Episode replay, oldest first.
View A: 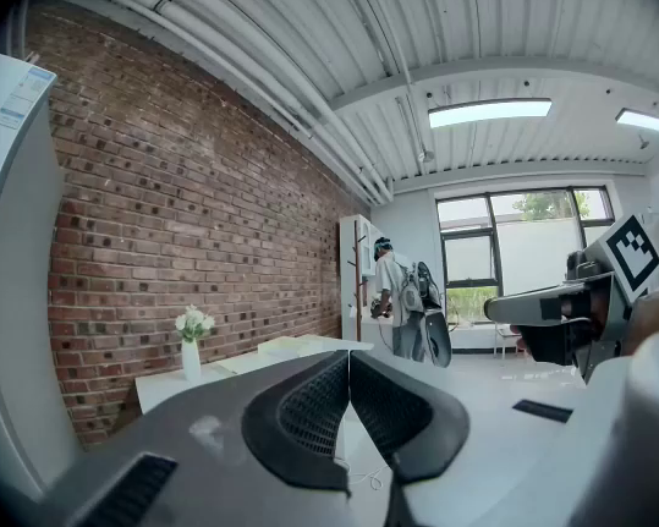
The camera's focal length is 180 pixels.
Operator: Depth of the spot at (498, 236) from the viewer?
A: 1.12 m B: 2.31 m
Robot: B
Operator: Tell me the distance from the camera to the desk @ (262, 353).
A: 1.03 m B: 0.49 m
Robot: A
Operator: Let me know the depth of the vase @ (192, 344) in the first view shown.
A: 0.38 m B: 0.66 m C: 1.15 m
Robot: B
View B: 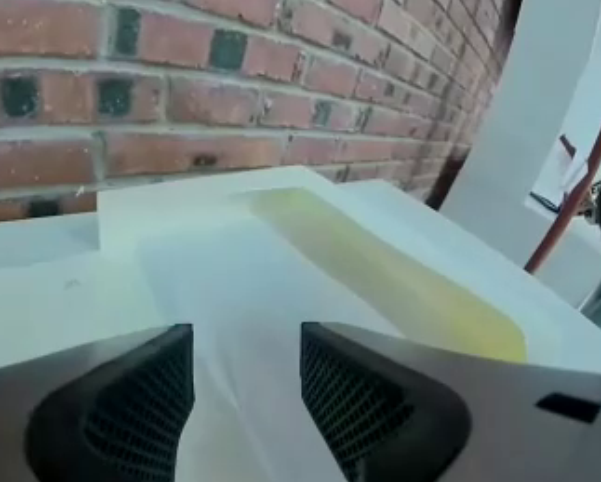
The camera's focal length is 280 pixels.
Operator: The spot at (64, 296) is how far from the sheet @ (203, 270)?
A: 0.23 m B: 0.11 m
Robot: B
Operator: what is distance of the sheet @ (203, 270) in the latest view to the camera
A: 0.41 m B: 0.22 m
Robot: B
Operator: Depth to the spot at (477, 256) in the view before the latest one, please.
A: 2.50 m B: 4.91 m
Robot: A
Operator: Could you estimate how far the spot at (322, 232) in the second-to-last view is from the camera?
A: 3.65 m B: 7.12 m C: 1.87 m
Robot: C
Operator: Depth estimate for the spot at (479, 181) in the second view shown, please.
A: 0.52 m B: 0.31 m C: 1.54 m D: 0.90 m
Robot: D
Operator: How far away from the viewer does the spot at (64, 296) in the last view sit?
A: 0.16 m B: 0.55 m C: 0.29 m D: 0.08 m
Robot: A
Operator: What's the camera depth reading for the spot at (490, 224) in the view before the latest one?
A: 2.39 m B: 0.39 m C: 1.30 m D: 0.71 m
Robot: A
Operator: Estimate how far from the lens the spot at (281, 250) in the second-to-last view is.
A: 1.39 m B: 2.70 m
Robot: A
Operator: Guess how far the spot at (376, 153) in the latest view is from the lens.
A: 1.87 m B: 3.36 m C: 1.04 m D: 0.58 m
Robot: D
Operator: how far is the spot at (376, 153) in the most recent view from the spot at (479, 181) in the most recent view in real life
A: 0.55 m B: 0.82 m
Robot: A
